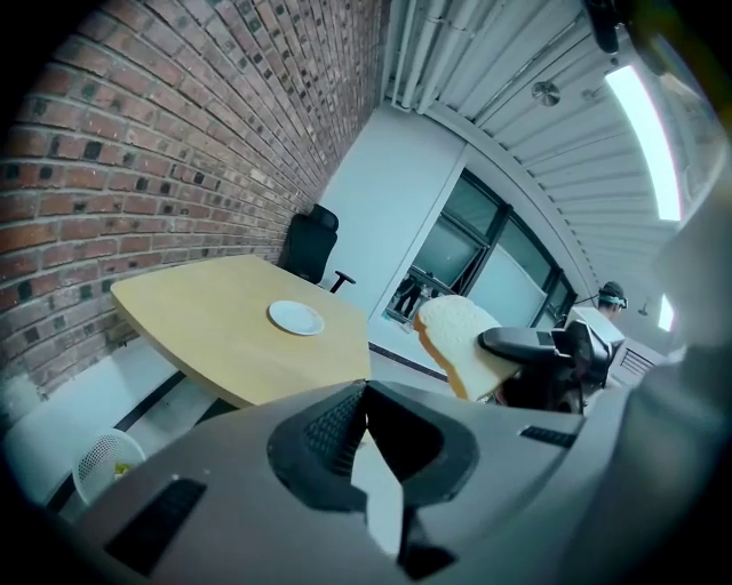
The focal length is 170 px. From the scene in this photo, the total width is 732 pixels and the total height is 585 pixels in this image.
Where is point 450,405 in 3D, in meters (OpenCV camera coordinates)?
(0.040, 0.054, 0.070)

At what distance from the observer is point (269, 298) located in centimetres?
48.3

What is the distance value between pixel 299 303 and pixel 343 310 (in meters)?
0.203

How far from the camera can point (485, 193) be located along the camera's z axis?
1992mm

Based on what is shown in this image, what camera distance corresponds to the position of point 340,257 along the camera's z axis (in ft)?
5.997

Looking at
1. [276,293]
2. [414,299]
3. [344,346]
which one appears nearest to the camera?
[344,346]

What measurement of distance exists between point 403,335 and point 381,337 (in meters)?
0.276

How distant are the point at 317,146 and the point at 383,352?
7.296 ft

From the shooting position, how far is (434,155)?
1.562 meters

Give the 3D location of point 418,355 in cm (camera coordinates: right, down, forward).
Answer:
(68.8, 83.7, 218.2)

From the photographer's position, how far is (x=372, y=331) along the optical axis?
207.3 cm

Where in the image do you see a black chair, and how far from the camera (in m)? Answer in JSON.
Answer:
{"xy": [311, 242], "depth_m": 1.508}

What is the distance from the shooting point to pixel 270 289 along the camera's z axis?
1.751 feet

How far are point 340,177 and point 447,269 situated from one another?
180.0 centimetres

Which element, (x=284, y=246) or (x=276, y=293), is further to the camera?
(x=284, y=246)

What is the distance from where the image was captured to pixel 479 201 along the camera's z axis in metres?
2.053

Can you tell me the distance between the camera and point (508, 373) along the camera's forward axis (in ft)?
0.459

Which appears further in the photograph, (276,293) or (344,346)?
(276,293)
